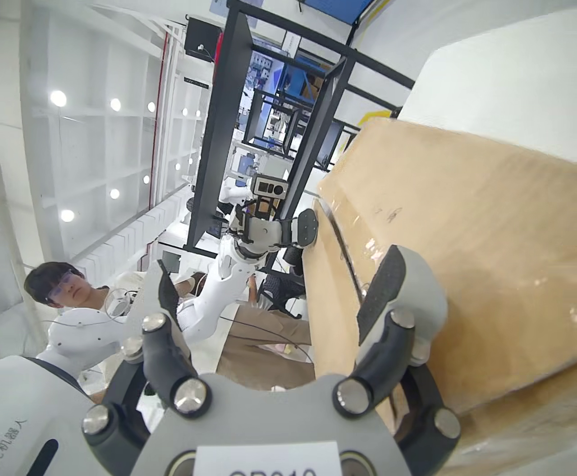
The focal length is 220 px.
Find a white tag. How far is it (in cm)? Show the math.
Pixel: (270, 460)
Opposite edges: (195, 458), (339, 458)
Span in the image = 339 - 195 = 144 px
True span: about 3.2 cm
Depth = focal length * true span / span in the image = 220 * 3.2 / 144 = 4.9 cm
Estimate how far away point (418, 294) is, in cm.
7.7
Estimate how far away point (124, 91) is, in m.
3.62
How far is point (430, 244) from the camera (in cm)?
13.1
